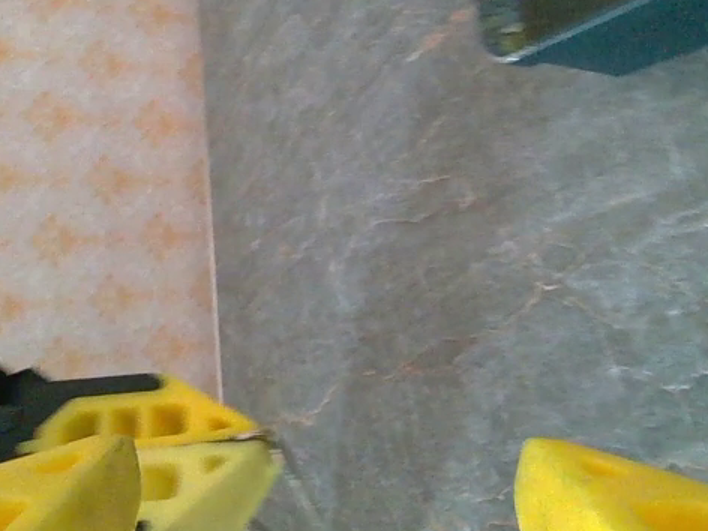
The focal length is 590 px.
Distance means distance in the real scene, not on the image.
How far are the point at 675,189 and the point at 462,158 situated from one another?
0.122m

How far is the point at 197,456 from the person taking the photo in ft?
0.509

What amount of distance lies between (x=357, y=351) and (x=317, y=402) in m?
0.081

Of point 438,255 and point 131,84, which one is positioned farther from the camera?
point 131,84

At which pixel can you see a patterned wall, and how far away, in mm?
[6, 128], 629 mm

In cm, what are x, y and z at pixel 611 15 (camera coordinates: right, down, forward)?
(8.1, -7.8, 18.4)

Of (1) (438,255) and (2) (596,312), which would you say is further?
(1) (438,255)

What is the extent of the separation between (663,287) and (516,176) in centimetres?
9.2

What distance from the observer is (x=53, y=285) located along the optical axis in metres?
0.658

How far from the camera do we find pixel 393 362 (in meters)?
0.407

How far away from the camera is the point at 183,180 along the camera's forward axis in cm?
74.6

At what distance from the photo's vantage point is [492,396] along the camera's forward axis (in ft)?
1.098

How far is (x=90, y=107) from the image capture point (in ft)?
2.233

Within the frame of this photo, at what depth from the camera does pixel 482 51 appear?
321 millimetres

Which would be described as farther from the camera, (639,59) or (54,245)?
(54,245)

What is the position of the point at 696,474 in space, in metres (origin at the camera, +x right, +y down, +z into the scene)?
(0.139, 0.085, 0.247)

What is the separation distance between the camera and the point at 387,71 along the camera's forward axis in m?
0.389

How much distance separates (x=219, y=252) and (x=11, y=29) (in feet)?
1.137
